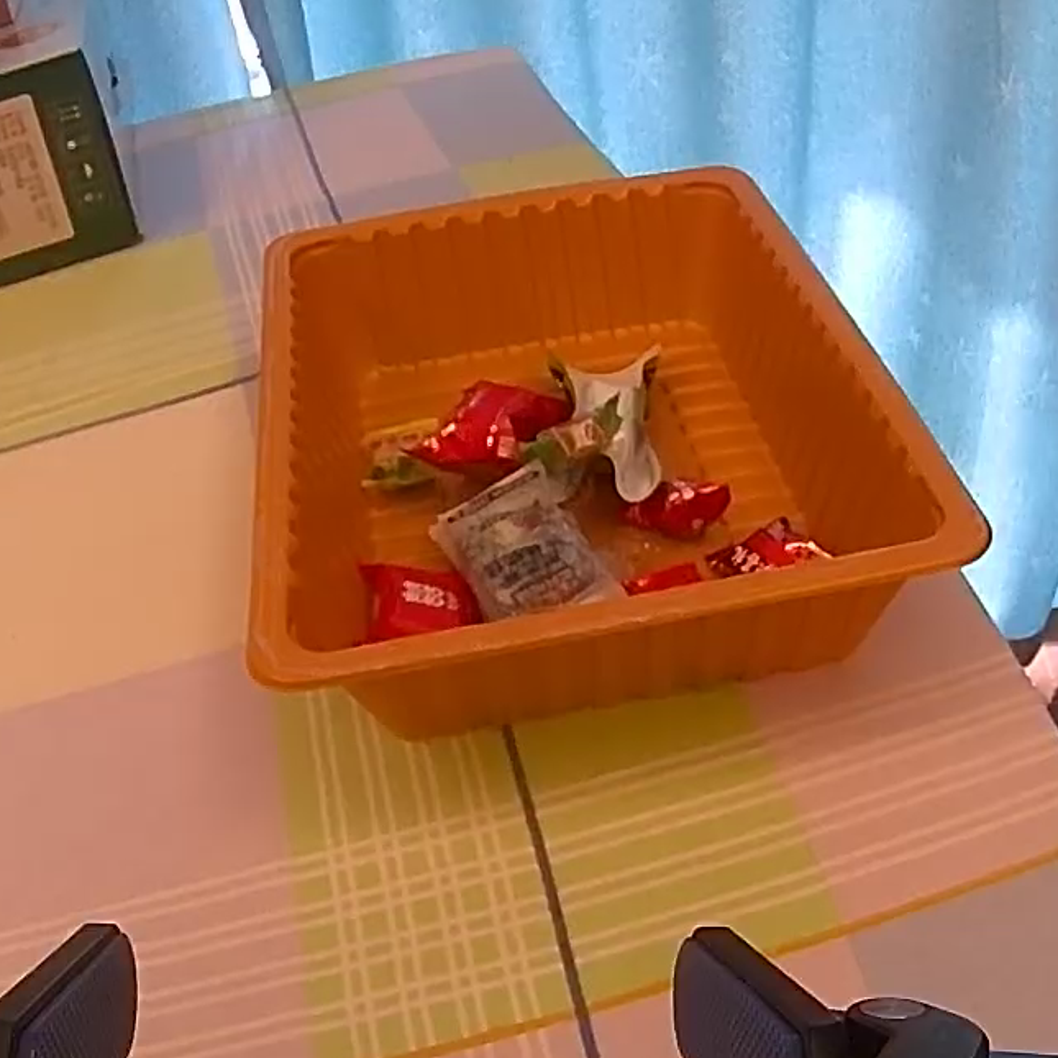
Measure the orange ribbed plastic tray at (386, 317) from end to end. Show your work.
Physical size ≈ 21.5 cm
Opposite edges: (255, 504), (898, 387)
Size in the image = sqrt((898 - 255)^2 + (504 - 387)^2) = 654 px
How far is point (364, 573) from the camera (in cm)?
42.2
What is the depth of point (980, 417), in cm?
104.4
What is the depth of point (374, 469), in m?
0.479
